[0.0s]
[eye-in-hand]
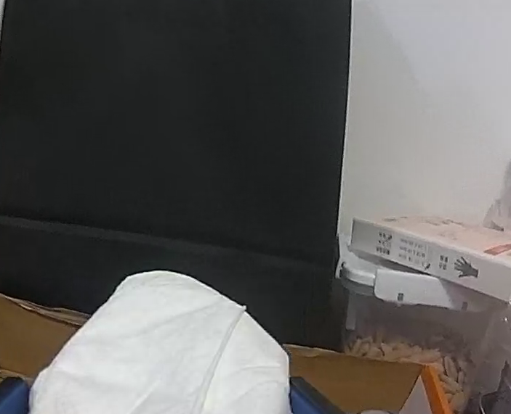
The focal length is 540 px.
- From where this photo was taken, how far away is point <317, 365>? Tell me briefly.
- 326 millimetres.
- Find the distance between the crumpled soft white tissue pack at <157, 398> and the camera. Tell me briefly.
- I'd say 121 millimetres.
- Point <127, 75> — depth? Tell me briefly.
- Depth: 337 millimetres.
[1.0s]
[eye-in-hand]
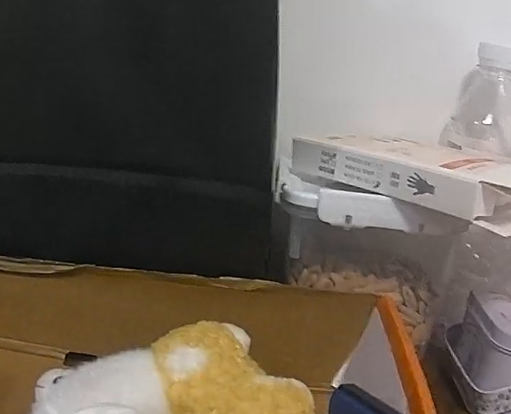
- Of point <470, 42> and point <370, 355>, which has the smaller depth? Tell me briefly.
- The closer one is point <370, 355>.
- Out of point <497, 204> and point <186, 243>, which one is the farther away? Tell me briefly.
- It's point <186, 243>.
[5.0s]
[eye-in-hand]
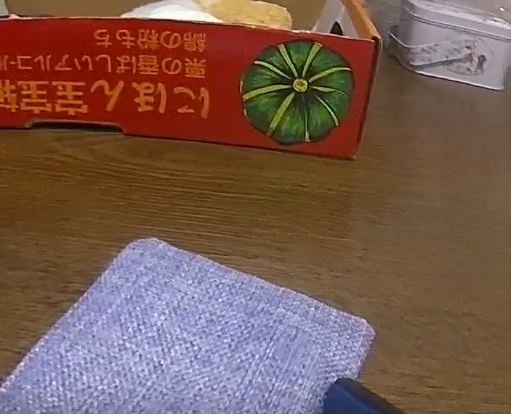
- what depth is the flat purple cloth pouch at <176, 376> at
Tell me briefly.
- It's roughly 157 millimetres from the lens.
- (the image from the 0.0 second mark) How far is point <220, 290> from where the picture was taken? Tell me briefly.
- Point <220, 290> sits about 340 millimetres away.
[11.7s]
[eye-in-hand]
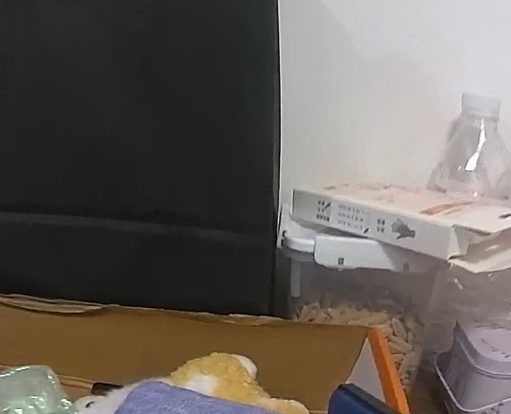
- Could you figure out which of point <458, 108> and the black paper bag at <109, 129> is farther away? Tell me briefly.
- Point <458, 108> is further.
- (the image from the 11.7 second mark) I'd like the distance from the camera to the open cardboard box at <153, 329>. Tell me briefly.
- The open cardboard box at <153, 329> sits about 348 millimetres away.
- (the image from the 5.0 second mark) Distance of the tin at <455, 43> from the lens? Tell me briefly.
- 450 millimetres.
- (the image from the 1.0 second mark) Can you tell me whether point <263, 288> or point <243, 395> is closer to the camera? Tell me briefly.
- Point <243, 395> is nearer.
